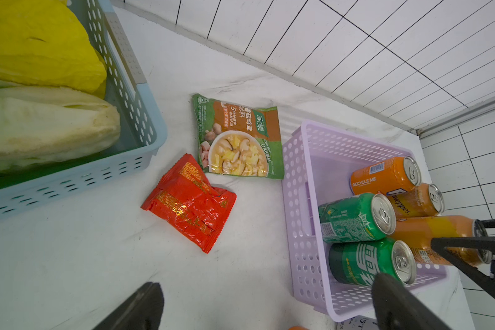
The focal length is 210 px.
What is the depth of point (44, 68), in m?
0.180
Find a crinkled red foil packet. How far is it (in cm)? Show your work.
Position in the image: (191, 204)
Endpoints: (161, 178), (225, 222)
Apparent size = sqrt((225 - 161)^2 + (222 - 178)^2) = 78 px
Actual size ≈ 9.8 cm
Depth = focal length * actual size / apparent size = 210 * 9.8 / 78 = 26.4 cm
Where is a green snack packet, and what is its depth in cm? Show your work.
Position in the image: (239, 131)
Endpoints: (234, 174), (240, 105)
Apparent size = sqrt((240 - 234)^2 + (174 - 105)^2) = 69 px
Actual size ≈ 11.2 cm
Depth = focal length * actual size / apparent size = 210 * 11.2 / 69 = 34.1 cm
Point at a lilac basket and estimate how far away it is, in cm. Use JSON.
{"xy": [325, 153], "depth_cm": 42.9}
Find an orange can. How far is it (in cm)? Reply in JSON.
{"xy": [392, 177], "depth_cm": 37.8}
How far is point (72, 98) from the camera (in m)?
0.191
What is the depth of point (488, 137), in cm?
60.1
